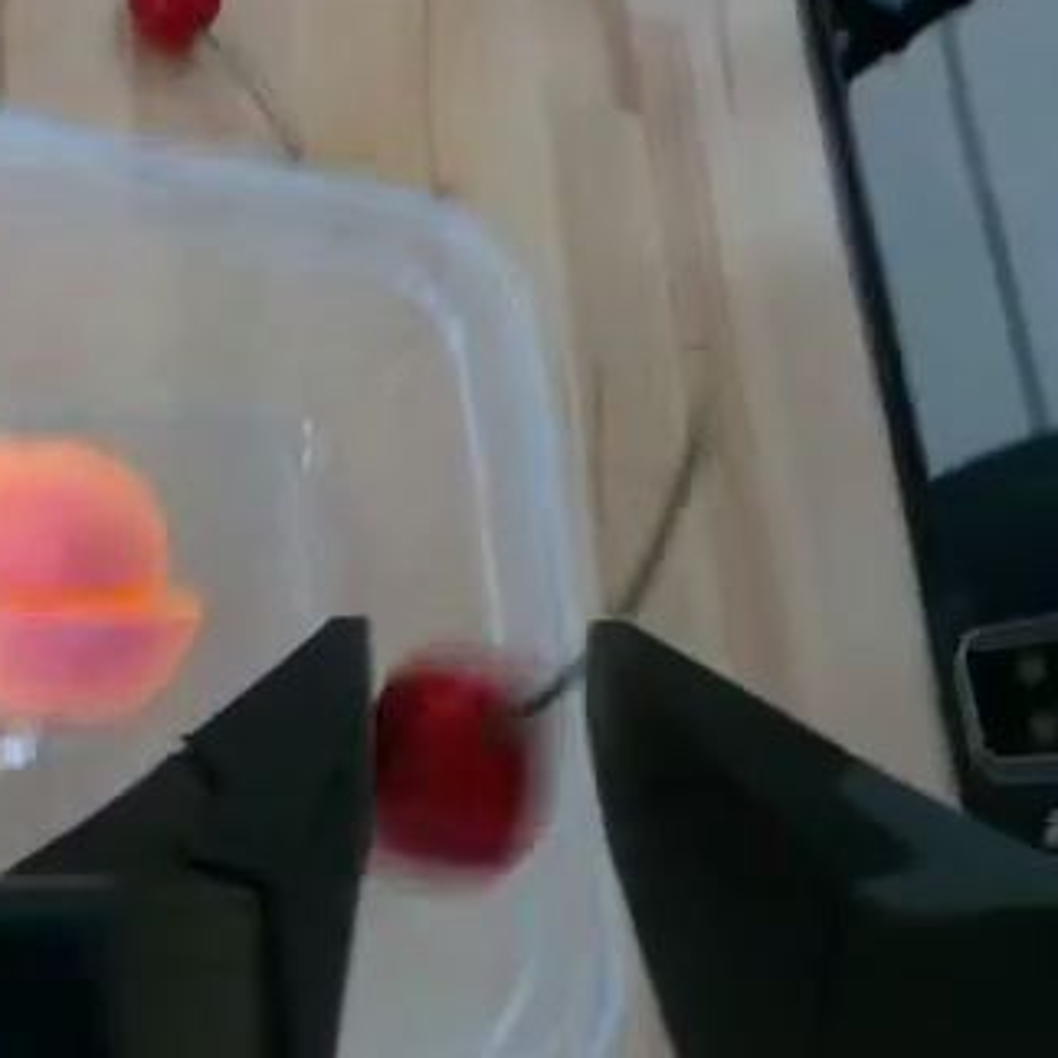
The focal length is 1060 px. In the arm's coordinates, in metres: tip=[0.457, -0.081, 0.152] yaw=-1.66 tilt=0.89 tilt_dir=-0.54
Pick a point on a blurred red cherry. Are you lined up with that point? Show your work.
Blurred red cherry: at (453, 768)
Where the gripper would land if lowered straight down: (483, 664)
Error right in the image ≈ -0.005 m
Error up in the image ≈ -0.011 m
Image right, in the arm's axes = (cos(yaw), sin(yaw)) = (cos(-1.66), sin(-1.66)) = (-0.089, -0.996)
Image up, in the arm's axes = (-sin(yaw), cos(yaw)) = (0.996, -0.089)
Move = error right × image right + error up × image up = -0.005 × (-0.089, -0.996) + (-0.011) × (0.996, -0.089) = (-0.011, 0.006) m
Goal = tip + move = (0.457, -0.081) + (-0.011, 0.006) = (0.446, -0.075) m
Length of the move = √((-0.011)² + 0.006²) = 0.013 m
Lined up (within 0.02 m)? 0.013 < 0.02, so yes
